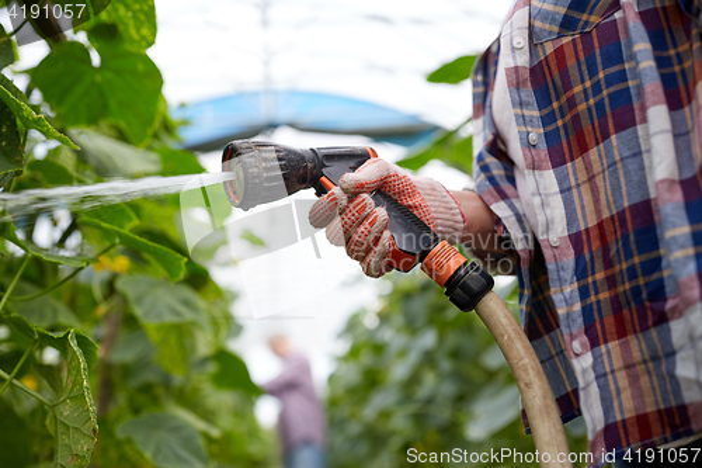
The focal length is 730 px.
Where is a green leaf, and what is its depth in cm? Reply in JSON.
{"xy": [101, 89], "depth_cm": 81.8}
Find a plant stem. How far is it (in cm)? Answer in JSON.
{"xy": [61, 281], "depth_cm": 73.8}
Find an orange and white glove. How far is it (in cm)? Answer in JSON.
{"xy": [372, 221], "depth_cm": 56.8}
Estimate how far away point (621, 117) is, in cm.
55.3
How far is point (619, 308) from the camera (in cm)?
55.1
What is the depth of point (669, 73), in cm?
53.7
